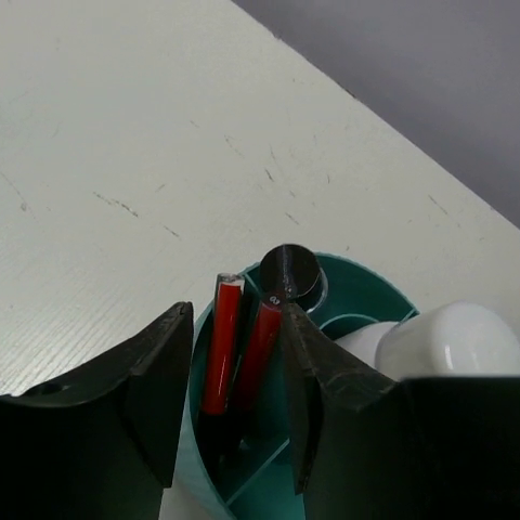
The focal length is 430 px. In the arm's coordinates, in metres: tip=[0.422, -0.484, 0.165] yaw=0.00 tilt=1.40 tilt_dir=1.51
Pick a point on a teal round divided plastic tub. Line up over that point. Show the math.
Teal round divided plastic tub: at (248, 477)
Going straight down, the gripper lands at: (163, 392)
Error right in the picture ~ 0.025 m
Error up in the picture ~ -0.051 m
Picture right, in the arm's axes = (cos(yaw), sin(yaw)) = (cos(0.00), sin(0.00)) = (1.000, 0.000)
Picture up, in the arm's axes = (-sin(yaw), cos(yaw)) = (0.000, 1.000)
Move = error right * picture right + error up * picture up = 0.025 * (1.000, 0.000) + (-0.051) * (0.000, 1.000) = (0.025, -0.051) m
Goal = tip + move = (0.422, -0.484) + (0.025, -0.051) = (0.447, -0.535) m
Length of the move = sqrt(0.025**2 + (-0.051)**2) = 0.057 m
Lined up before the move (within 0.02 m)? 0.057 >= 0.02, so no
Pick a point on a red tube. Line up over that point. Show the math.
Red tube: at (229, 286)
Going straight down, the gripper lands at: (163, 392)
Error right in the picture ~ 0.008 m
Error up in the picture ~ 0.027 m
Picture right, in the arm's axes = (cos(yaw), sin(yaw)) = (cos(0.00), sin(0.00)) = (1.000, 0.000)
Picture up, in the arm's axes = (-sin(yaw), cos(yaw)) = (0.000, 1.000)
Move = error right * picture right + error up * picture up = 0.008 * (1.000, 0.000) + 0.027 * (0.000, 1.000) = (0.008, 0.027) m
Goal = tip + move = (0.422, -0.484) + (0.008, 0.027) = (0.430, -0.457) m
Length of the move = sqrt(0.008**2 + 0.027**2) = 0.028 m
Lined up before the move (within 0.02 m)? 0.028 >= 0.02, so no
